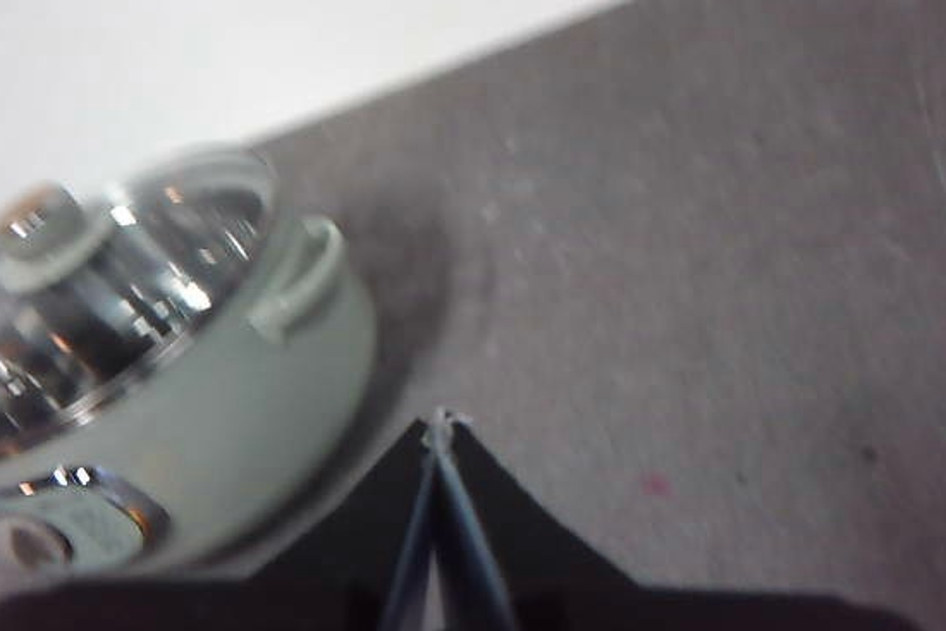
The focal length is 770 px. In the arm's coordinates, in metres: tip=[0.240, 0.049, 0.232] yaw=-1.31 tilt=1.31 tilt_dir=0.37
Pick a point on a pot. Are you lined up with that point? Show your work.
Pot: pixel (174, 394)
Spot straight below the gripper: below the image
Error right in the image ≈ -0.180 m
Error up in the image ≈ 0.169 m
Image right, in the arm's axes = (cos(yaw), sin(yaw)) = (cos(-1.31), sin(-1.31)) = (0.258, -0.966)
Image up, in the arm's axes = (-sin(yaw), cos(yaw)) = (0.966, 0.258)
Move = error right · image right + error up · image up = -0.180 · (0.258, -0.966) + 0.169 · (0.966, 0.258) = (0.117, 0.217) m
Goal = tip + move = (0.240, 0.049) + (0.117, 0.217) = (0.357, 0.266) m
Length of the move = √(0.117² + 0.217²) = 0.247 m
Lined up (within 0.02 m)? 0.247 ≥ 0.02, so no
